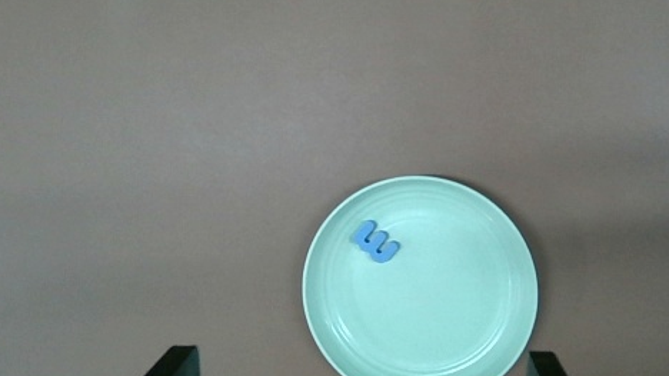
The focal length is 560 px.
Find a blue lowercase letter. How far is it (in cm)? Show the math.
Location: (379, 240)
Edges: (359, 228), (391, 256)
Apparent span = sqrt((391 - 359)**2 + (256 - 228)**2) = 43 px
Real span ~ 3.8 cm
Depth = focal length * real span / apparent span = 560 * 3.8 / 43 = 49.5 cm
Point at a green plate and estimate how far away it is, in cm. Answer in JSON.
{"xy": [436, 322], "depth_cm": 49.3}
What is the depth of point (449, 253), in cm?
48.9
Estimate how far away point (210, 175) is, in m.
0.514
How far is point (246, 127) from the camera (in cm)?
50.8
